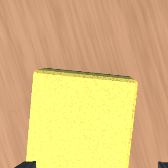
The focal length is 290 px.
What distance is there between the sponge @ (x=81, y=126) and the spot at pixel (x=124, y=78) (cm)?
Roughly 4.2cm.
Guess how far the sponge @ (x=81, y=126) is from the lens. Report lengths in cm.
Roughly 18.6cm.
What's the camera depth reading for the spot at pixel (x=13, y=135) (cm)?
Roughly 21.8cm.
